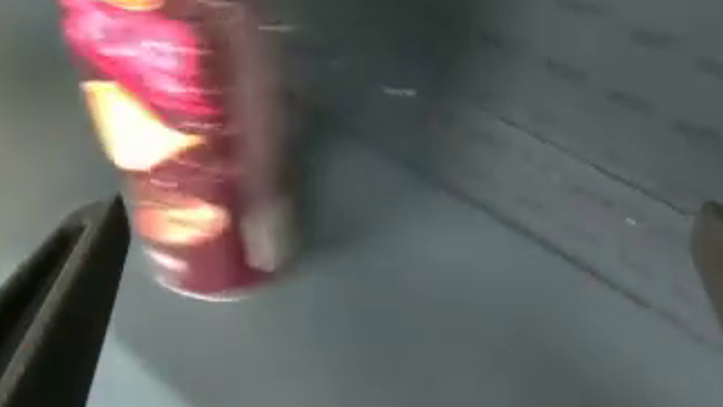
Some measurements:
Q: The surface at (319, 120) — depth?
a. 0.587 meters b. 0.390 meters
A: b
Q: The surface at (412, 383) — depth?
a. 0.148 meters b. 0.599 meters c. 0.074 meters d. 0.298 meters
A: d
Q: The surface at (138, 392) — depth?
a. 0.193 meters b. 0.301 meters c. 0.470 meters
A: b
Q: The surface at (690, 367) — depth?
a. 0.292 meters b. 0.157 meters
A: a
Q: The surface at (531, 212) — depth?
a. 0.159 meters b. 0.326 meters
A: b
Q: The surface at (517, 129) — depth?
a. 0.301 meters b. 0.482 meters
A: a
